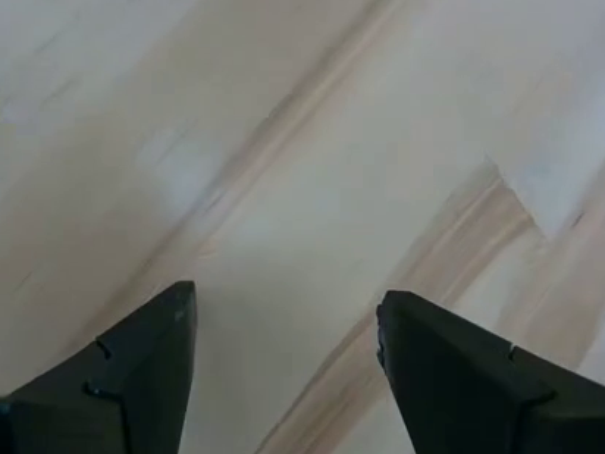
Prompt: The point at (x=508, y=99) is it farther from camera than the point at (x=290, y=218)?
[A] Yes [B] No
Response: [A]

Prompt: Okay, how far behind the point at (x=240, y=72) does the point at (x=561, y=59) sit?
[A] 2.6 centimetres [B] 0.6 centimetres [C] 5.1 centimetres [D] 1.3 centimetres
Response: [C]

Prompt: Give me the range from the camera to the point at (x=297, y=398).
[A] 22.9 centimetres [B] 4.1 centimetres [C] 7.2 centimetres [D] 12.9 centimetres
Response: [D]

Prompt: If you stretched a string from the point at (x=244, y=450) straight to the point at (x=561, y=59), how long would it be?
[A] 15.7 centimetres [B] 7.8 centimetres [C] 11.1 centimetres
Response: [A]

Prompt: Taking depth into account, what's the distance between the point at (x=297, y=398) and the point at (x=326, y=71)?
[A] 0.9 centimetres [B] 8.7 centimetres [C] 1.9 centimetres [D] 4.1 centimetres
Response: [B]

